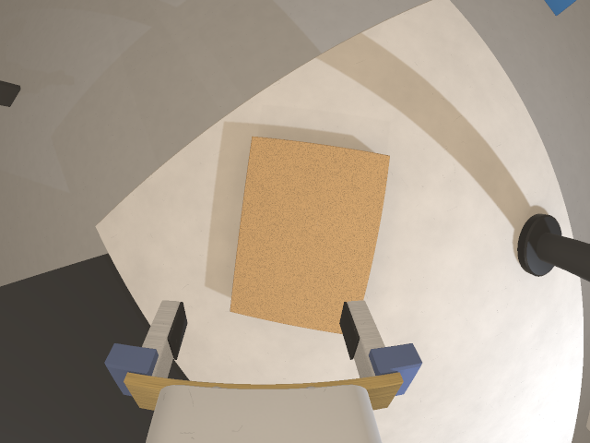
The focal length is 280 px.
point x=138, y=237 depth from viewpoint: 0.372 m
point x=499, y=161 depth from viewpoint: 0.308 m
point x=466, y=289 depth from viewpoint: 0.331 m
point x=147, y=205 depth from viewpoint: 0.365 m
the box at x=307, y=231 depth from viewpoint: 0.308 m
